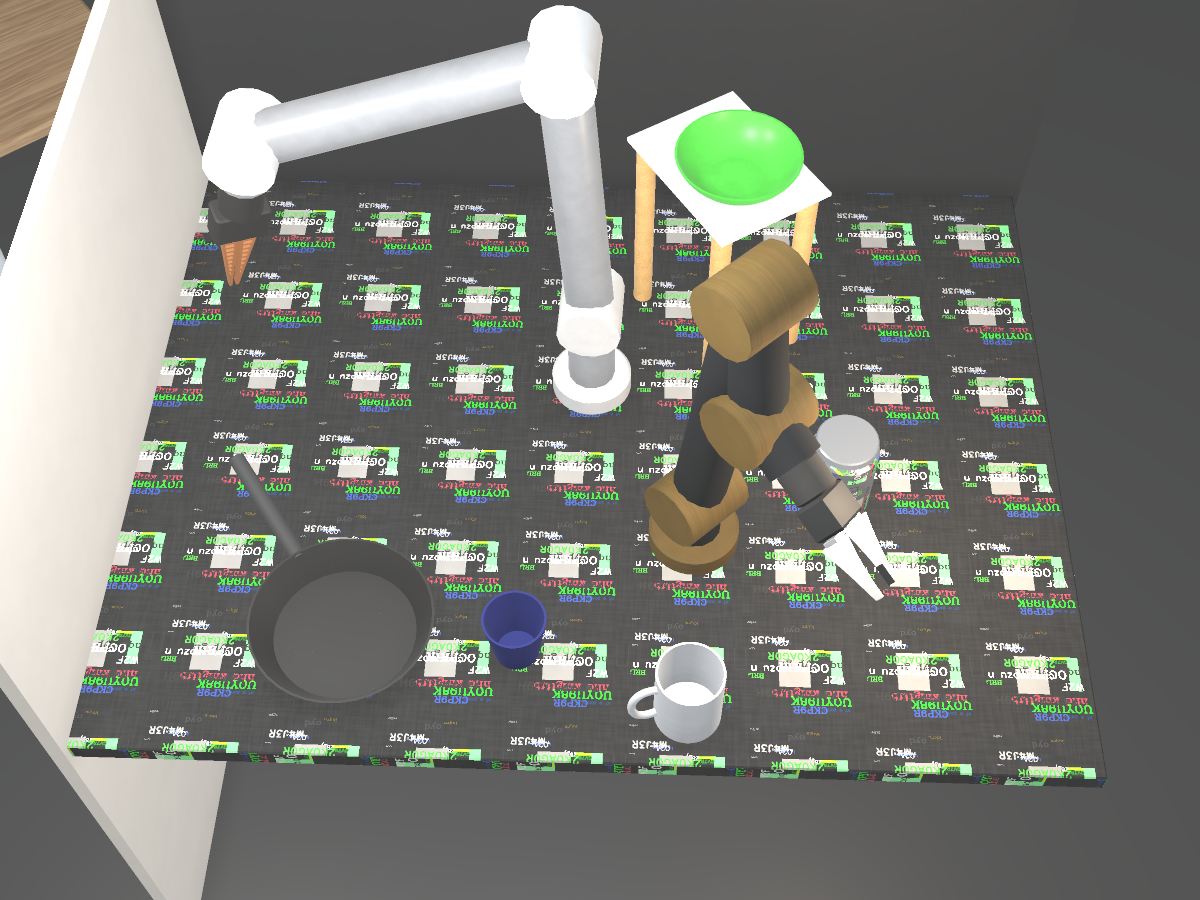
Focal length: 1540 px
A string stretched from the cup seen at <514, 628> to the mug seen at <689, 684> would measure 0.24 metres.
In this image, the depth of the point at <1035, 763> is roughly 1.90 metres.
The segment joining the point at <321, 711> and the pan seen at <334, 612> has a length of 0.14 metres.
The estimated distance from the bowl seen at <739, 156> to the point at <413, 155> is 0.61 metres.
